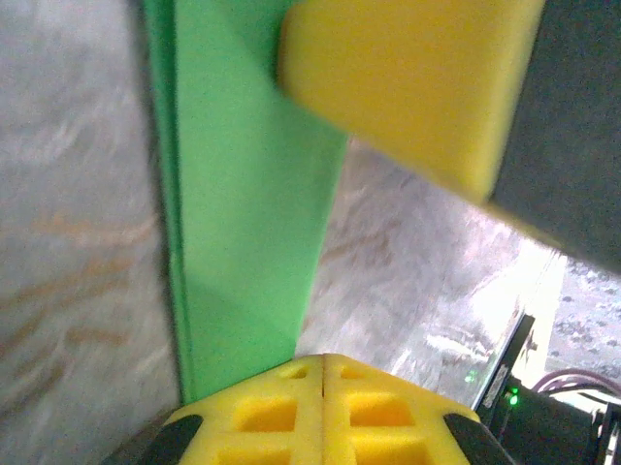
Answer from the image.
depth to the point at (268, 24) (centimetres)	6.4
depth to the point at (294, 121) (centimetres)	7.4
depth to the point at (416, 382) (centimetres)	16.4
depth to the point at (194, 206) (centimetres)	6.1
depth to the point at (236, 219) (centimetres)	6.8
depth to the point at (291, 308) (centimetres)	8.6
